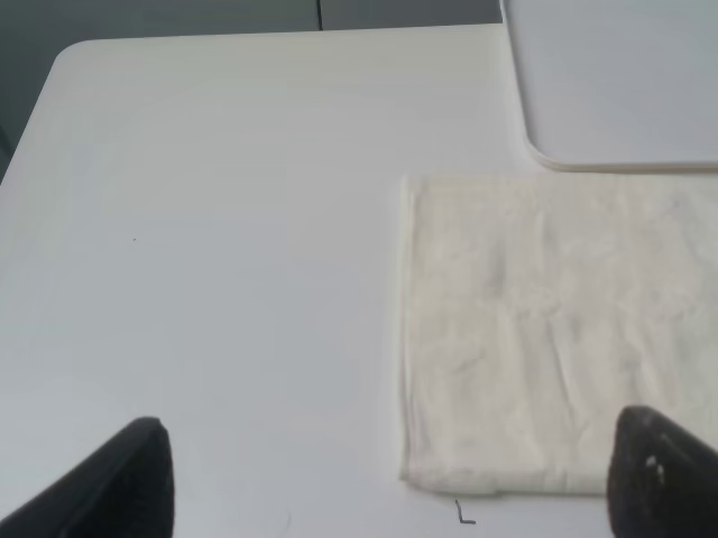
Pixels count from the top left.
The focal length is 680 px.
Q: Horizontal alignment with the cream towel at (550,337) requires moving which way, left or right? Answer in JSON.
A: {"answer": "right"}
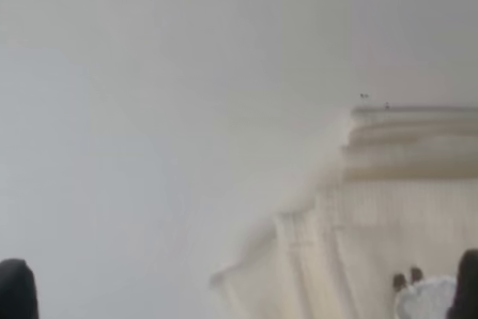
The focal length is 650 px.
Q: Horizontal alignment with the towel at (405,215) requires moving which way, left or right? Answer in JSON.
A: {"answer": "right"}
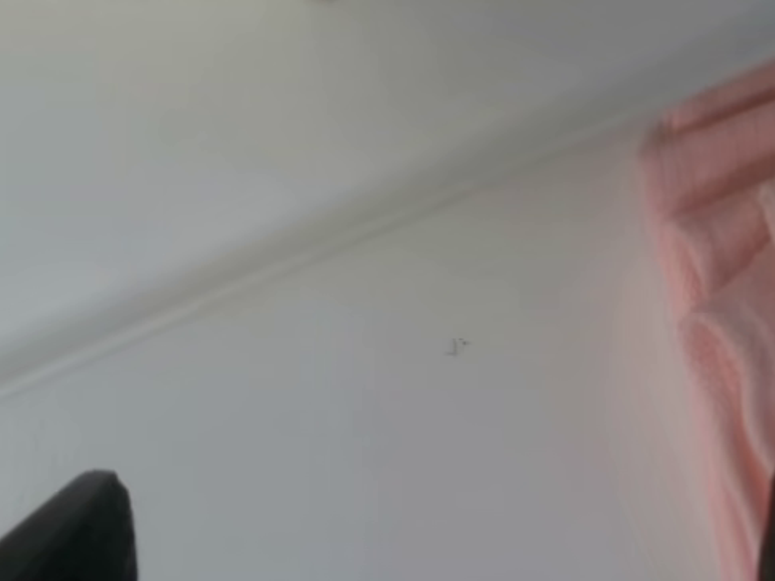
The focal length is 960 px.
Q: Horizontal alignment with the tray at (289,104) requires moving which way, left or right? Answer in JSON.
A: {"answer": "left"}
